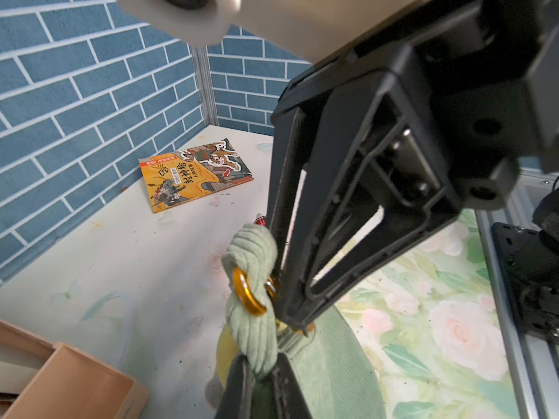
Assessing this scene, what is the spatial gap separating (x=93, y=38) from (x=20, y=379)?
514 mm

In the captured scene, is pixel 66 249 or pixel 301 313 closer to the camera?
pixel 301 313

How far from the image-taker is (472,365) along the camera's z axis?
0.294 metres

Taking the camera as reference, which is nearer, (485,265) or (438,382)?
(438,382)

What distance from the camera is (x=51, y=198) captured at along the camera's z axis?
41.1 cm

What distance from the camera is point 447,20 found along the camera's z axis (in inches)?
2.55

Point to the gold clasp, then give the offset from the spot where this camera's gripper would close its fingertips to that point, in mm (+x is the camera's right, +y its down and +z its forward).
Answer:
[247,295], offset (-4, -28, -12)

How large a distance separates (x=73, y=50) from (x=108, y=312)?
426 mm

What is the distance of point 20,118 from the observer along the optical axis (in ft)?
1.157

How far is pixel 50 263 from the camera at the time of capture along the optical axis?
14.47 inches

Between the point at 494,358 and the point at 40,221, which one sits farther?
the point at 40,221

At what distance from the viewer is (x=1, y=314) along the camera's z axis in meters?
0.304

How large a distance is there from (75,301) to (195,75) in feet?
2.033

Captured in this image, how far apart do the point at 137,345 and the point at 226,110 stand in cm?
66.7

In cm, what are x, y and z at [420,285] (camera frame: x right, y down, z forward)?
(21.2, 10.9, 36.8)

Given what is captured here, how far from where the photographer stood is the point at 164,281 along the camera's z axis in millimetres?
353

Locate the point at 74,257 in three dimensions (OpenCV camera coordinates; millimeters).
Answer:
(-358, 78, 379)

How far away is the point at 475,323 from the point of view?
0.331 metres
